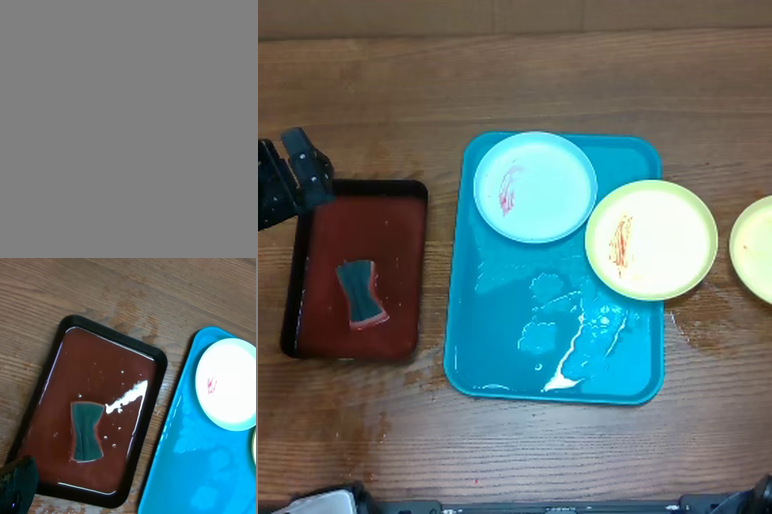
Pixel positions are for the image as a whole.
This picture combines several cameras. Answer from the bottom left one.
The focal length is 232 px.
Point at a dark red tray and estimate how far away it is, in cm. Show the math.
Location: (49, 393)
Edges: (59, 497), (123, 335)
Span in the image = √((123 - 59)² + (497 - 335)²) = 174 px
True span ≈ 28.6 cm
Distance from the camera = focal length × true span / span in the image = 232 × 28.6 / 174 = 38.1 cm
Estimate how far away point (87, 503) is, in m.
0.368
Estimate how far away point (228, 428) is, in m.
0.462
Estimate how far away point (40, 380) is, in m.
0.363
